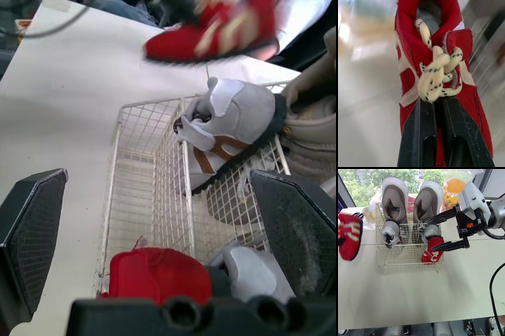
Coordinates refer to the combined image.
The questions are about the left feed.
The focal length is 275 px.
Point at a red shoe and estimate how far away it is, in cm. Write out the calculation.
Position in the image: (157, 275)
Endpoints: (110, 269), (211, 283)
Size in pixels = √((211 - 110)² + (283 - 269)²) = 102 px
Real size ≈ 5.9 cm
Distance from the camera = focal length × real size / size in pixels = 275 × 5.9 / 102 = 15.9 cm
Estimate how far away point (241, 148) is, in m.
0.257
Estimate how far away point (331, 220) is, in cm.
6.5
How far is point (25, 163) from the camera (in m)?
0.345
